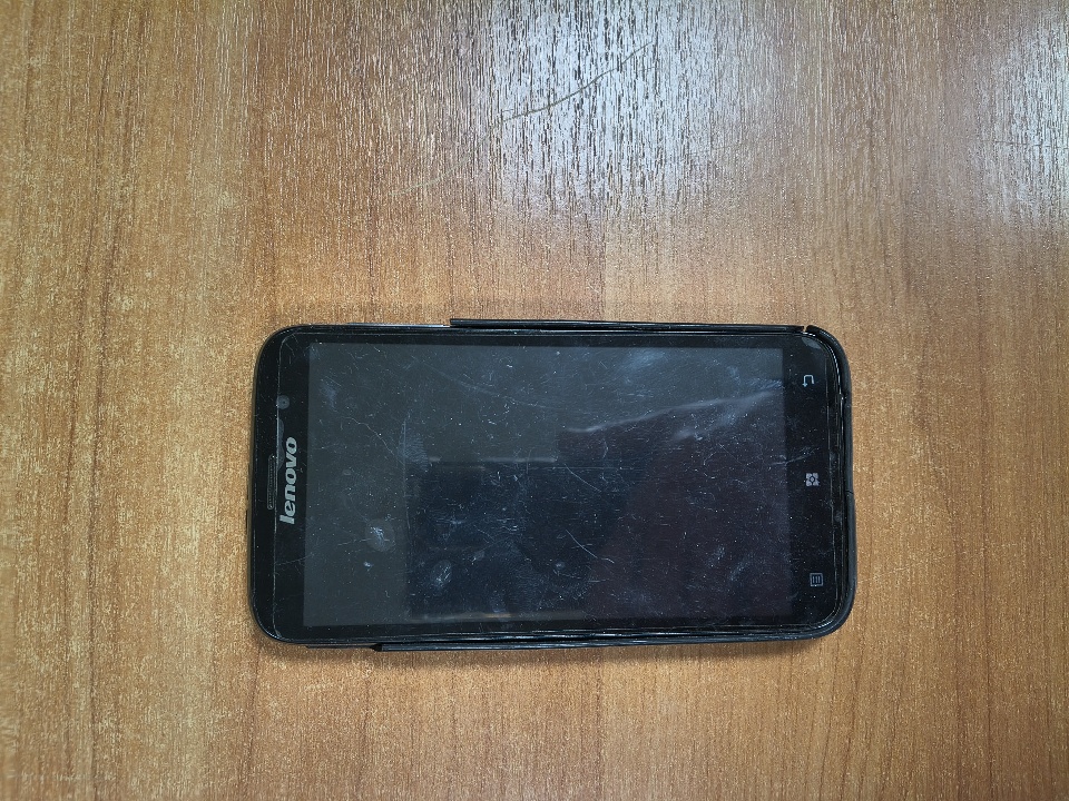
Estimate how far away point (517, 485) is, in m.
0.201
